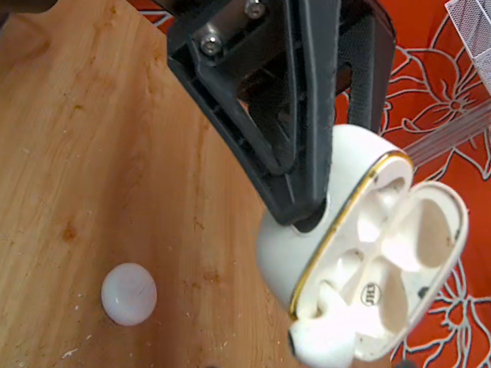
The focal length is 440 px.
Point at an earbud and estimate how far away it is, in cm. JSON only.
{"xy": [321, 337], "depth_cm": 11.5}
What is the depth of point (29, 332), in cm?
31.4
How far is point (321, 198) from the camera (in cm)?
12.0
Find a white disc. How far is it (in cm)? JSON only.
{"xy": [129, 290], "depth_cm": 37.4}
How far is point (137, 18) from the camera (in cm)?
61.4
